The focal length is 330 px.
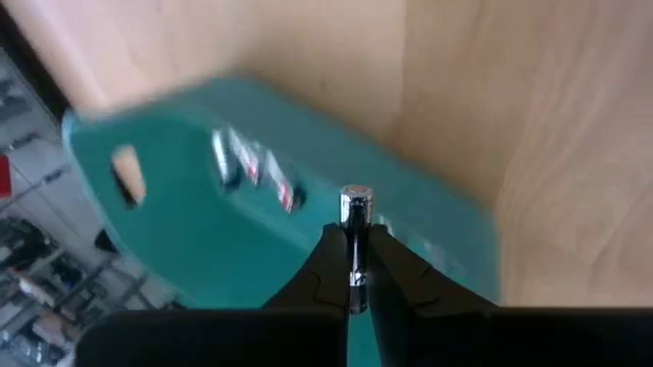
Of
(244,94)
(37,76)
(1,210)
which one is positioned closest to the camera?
(244,94)

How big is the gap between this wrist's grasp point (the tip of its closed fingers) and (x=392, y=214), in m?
0.025

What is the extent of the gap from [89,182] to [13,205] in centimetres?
467.3

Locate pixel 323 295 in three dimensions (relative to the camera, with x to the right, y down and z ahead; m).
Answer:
(-0.001, 0.020, 0.063)

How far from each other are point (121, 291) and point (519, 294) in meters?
4.497

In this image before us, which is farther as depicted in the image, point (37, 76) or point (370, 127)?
point (37, 76)

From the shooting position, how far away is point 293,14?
142mm

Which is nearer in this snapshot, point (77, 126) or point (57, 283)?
point (77, 126)

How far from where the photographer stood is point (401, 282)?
2.70 inches

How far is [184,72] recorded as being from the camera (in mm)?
198

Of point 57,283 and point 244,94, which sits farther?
point 57,283

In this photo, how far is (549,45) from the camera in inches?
4.22

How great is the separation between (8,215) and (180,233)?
466.6cm

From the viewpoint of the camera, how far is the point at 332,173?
0.437 ft

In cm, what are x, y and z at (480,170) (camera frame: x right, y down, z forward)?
(6.8, -0.7, 14.9)

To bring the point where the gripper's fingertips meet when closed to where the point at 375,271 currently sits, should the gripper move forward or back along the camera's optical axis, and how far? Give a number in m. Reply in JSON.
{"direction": "back", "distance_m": 0.026}

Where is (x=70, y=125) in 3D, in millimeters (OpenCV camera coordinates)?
(-102, -24, 129)

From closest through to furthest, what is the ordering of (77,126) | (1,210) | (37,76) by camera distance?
(77,126), (37,76), (1,210)

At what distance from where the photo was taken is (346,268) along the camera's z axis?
0.075 m

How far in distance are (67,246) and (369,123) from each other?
189.26 inches

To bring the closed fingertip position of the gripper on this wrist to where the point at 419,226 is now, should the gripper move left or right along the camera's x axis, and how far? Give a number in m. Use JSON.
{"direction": "right", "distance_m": 0.025}

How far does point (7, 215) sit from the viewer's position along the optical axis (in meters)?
3.492

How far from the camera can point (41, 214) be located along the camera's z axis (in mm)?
3649

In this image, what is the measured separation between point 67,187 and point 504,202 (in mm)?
4343

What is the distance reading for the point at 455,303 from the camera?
60mm

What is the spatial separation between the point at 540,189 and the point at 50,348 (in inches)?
163.90

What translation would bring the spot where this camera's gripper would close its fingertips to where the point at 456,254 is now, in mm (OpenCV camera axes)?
(38, 6, 15)
